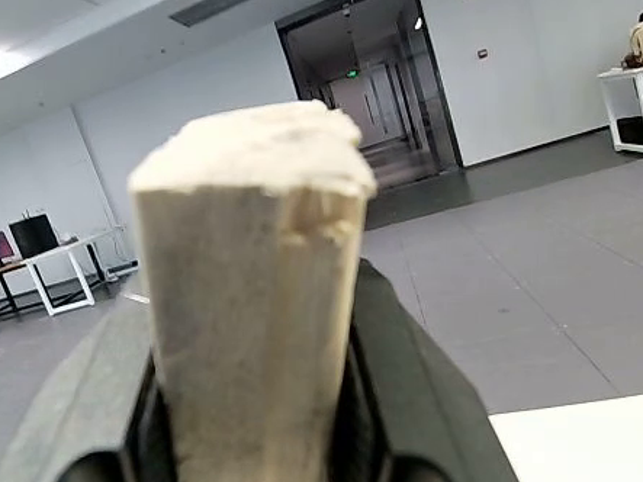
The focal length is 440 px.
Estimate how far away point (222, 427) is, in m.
0.062
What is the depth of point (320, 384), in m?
0.060
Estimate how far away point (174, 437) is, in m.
0.063
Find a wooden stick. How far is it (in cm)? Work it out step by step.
Location: (251, 202)
Opposite edges: (156, 344), (348, 316)
Apparent size = √((348 - 156)² + (344 - 316)²) = 194 px
Physical size ≈ 2.6 cm
Depth = focal length · physical size / apparent size = 440 · 2.6 / 194 = 5.9 cm
